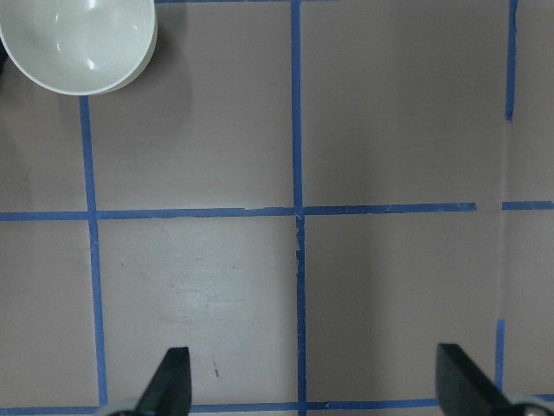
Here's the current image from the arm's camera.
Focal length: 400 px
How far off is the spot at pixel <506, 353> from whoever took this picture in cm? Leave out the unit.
48.6

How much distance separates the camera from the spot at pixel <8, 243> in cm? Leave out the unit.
46.7

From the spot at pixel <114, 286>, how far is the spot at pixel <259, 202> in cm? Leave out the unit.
19.8

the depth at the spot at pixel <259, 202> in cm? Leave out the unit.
46.6

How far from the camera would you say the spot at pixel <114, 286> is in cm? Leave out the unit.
47.4

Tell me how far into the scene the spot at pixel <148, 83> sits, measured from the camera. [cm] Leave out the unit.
45.3

